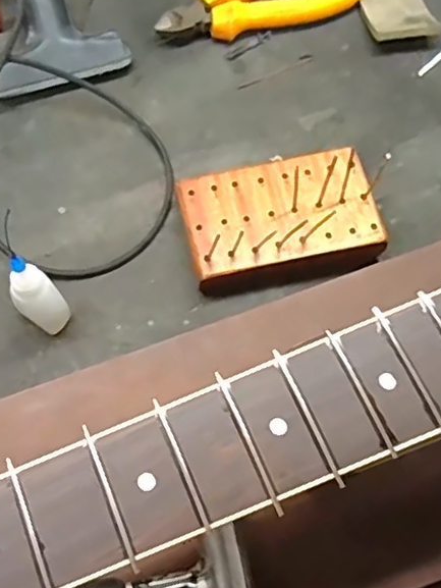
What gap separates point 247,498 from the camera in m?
0.223

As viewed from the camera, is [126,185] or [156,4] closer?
[126,185]

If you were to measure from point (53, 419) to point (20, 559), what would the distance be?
13.4cm

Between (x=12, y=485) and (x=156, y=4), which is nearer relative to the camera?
(x=12, y=485)

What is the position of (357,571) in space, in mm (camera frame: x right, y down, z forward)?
(73, 149, 329)

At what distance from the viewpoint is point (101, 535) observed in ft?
0.694

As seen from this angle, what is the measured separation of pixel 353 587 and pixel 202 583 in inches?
3.41

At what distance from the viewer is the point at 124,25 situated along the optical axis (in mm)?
471

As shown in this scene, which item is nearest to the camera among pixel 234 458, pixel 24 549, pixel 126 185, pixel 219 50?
pixel 24 549

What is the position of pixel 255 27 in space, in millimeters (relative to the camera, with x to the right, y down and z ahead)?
(24, -200, 467)

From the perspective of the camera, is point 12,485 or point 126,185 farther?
point 126,185

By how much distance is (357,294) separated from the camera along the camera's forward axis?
1.173 feet

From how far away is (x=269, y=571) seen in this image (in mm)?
313

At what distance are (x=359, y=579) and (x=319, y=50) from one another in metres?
0.370

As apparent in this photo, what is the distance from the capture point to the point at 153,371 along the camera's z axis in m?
0.344

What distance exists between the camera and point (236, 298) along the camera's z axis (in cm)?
39.8

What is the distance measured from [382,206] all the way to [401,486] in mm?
188

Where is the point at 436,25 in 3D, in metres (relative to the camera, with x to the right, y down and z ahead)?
(0.155, -0.195, 0.469)

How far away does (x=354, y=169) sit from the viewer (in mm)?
407

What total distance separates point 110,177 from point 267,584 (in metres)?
0.278

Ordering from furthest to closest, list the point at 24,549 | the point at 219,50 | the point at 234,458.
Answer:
the point at 219,50
the point at 234,458
the point at 24,549

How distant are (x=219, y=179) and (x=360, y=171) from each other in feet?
0.297

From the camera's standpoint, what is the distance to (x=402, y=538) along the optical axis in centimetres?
33.7
